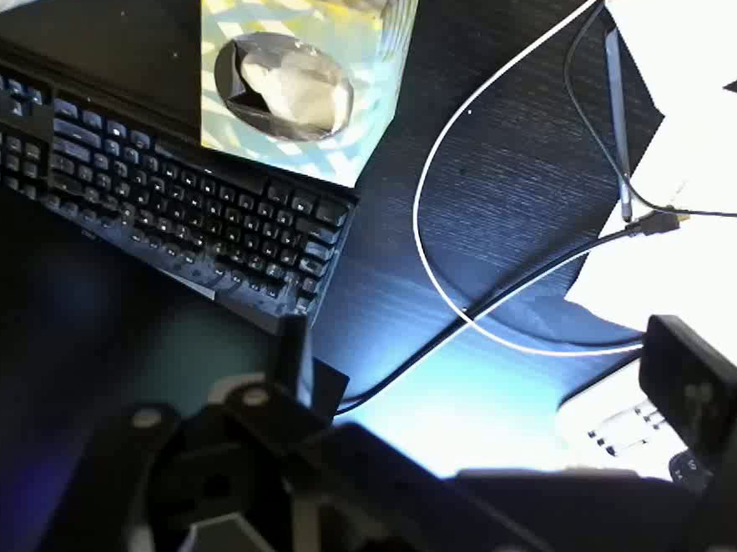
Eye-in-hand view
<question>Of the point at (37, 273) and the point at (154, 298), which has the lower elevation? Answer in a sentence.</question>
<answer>The point at (154, 298) is lower.</answer>
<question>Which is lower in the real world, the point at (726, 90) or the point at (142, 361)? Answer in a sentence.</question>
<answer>The point at (726, 90) is lower.</answer>
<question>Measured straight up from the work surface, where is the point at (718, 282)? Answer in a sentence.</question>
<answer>It's 0.0 in up.</answer>
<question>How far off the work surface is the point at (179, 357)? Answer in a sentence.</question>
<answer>It's 6.3 in up.</answer>
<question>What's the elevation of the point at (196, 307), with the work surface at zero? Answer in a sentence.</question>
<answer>It's 4.3 in up.</answer>
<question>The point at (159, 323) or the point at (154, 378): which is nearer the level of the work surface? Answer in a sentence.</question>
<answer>The point at (159, 323) is lower.</answer>
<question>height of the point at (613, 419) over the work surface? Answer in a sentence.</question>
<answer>Its height is 0.9 in.</answer>
